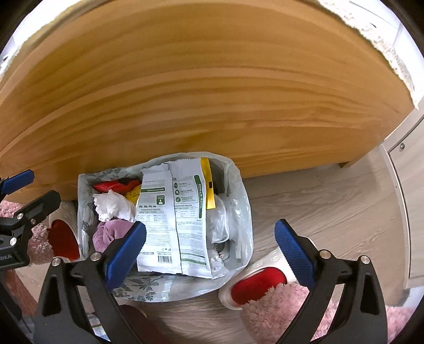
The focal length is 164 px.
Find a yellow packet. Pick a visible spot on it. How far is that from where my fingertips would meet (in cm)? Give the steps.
Where the fingertips would meet: at (212, 220), depth ≈ 12.9 cm
Yellow packet: at (209, 185), depth ≈ 21.4 cm
Ahead = object depth - fingertip depth = 21.4 - 12.9 = 8.5 cm
Right of the fingertips ≈ -0.4 cm
Down from the fingertips ≈ -2.4 cm
Straight-line distance = √(ahead² + right² + down²) = √(8.5² + (-0.4)² + (-2.4)²) = 8.8 cm
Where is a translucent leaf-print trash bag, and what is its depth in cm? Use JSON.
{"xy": [239, 212], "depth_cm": 21.5}
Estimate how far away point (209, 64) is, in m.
0.112
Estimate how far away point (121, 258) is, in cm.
7.1
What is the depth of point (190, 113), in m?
0.163
